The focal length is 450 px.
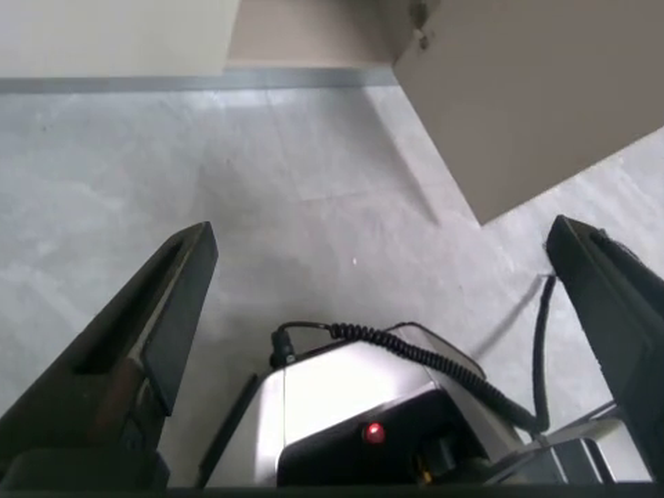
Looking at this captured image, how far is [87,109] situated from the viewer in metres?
0.791

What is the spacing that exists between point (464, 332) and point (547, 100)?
1.635ft

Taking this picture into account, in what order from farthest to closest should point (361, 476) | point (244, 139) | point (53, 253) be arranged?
1. point (244, 139)
2. point (53, 253)
3. point (361, 476)

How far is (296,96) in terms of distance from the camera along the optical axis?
97.7cm

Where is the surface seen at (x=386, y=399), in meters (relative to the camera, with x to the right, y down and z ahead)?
(0.071, 0.196, 0.582)

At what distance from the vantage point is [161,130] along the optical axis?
2.733ft

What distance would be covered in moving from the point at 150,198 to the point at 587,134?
718 millimetres

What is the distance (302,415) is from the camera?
1.759 ft

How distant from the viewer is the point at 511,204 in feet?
2.675

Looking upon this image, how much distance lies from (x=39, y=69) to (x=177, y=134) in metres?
0.232

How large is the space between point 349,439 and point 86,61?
650 mm

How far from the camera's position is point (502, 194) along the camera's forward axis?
0.829m

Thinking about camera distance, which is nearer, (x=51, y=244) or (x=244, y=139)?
(x=51, y=244)

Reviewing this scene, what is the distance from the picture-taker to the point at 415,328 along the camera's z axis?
0.633m

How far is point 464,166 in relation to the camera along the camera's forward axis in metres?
0.882

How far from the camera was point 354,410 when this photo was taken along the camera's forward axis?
0.563 m

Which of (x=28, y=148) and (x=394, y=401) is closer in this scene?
(x=394, y=401)

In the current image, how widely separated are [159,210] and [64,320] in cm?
22.7

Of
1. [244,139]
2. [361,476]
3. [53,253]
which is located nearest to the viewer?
[361,476]

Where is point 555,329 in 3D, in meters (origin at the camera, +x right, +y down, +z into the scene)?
(0.542, 0.196, 1.063)

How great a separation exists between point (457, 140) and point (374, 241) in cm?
26.1

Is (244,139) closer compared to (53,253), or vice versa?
(53,253)

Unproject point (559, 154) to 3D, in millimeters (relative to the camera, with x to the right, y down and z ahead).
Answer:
(369, -154, 713)
